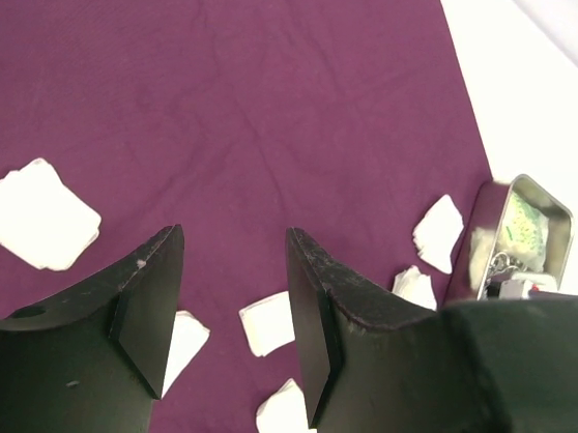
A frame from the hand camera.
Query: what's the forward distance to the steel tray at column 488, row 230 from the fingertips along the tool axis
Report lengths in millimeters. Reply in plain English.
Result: In the gripper's forward direction, the gap from the tips to the steel tray at column 488, row 230 measures 186 mm.
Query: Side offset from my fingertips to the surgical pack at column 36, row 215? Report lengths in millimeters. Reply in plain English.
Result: Laterally, the surgical pack at column 36, row 215 lies away from the gripper tips by 151 mm left.
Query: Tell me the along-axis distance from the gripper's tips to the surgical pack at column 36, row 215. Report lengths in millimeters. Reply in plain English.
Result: Only counting the approach direction, the surgical pack at column 36, row 215 is forward of the fingertip plane by 92 mm.
